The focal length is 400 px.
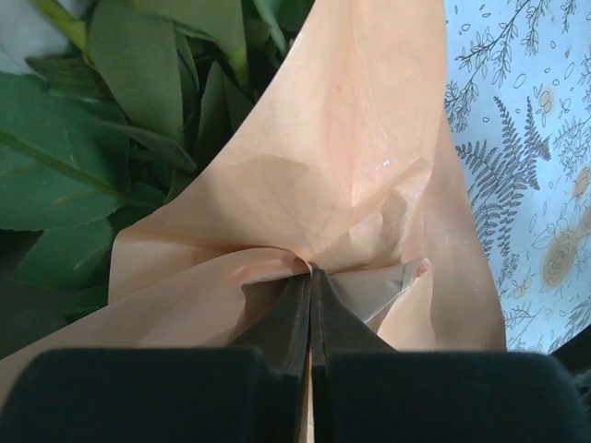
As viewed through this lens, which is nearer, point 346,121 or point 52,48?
point 52,48

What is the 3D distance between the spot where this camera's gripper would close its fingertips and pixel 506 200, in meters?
0.132

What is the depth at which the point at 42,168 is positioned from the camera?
0.107 m

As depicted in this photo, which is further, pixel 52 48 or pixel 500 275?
pixel 500 275

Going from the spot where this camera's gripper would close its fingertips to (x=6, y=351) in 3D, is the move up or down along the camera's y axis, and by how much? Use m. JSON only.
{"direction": "down", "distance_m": 0.018}

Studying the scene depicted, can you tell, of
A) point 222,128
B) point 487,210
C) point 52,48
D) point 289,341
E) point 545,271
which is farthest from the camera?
point 545,271

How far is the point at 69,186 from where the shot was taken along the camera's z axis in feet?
0.365

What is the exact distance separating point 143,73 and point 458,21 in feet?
0.424

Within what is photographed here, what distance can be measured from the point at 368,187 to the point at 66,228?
0.095m

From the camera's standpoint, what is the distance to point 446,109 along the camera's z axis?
0.175 m

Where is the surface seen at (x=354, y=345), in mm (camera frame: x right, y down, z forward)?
(12, 25, 78)

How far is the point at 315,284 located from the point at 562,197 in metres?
0.204

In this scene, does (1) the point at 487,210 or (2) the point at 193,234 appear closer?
(2) the point at 193,234

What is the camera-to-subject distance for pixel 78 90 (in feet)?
0.352

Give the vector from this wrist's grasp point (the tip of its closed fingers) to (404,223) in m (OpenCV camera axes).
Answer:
(0.035, -0.019, 0.002)

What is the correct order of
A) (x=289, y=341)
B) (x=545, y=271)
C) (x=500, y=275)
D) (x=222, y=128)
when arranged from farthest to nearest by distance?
(x=545, y=271) → (x=500, y=275) → (x=222, y=128) → (x=289, y=341)

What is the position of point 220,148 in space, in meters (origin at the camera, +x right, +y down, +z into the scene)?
(-0.023, -0.023, 0.126)

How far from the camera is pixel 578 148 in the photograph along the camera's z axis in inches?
9.13

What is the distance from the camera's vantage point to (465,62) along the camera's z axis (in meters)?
0.171

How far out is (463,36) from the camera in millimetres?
166

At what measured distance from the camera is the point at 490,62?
0.178 meters

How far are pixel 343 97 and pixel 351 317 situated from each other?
7.2 cm

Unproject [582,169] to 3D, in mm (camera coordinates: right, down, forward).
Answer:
(183, -33, 242)

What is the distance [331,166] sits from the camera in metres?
0.127

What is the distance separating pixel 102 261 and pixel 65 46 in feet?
0.196

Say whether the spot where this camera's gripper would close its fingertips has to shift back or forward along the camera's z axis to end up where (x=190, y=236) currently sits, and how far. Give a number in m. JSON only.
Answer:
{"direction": "back", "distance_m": 0.022}
